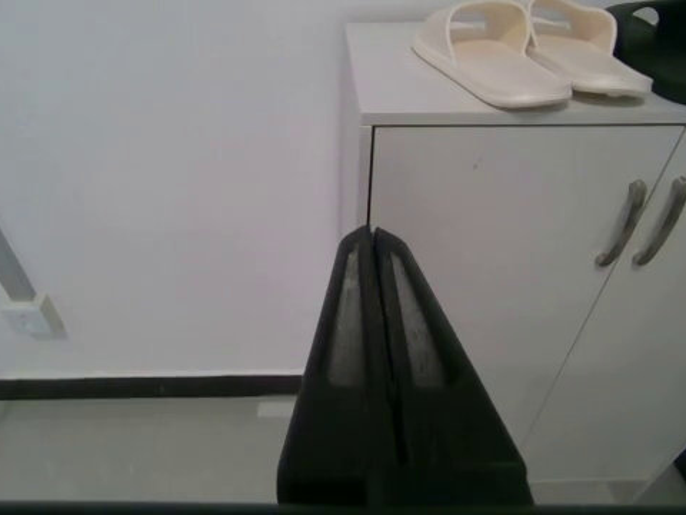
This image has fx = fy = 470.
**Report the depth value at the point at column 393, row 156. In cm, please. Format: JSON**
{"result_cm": 29.6}

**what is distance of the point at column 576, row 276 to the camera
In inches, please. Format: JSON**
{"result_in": 15.0}

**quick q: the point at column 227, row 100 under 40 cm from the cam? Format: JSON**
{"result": false}

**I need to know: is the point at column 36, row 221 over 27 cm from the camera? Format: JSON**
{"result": true}

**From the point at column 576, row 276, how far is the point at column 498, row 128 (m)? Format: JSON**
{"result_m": 0.163}

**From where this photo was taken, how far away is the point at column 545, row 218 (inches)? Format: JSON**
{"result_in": 13.4}

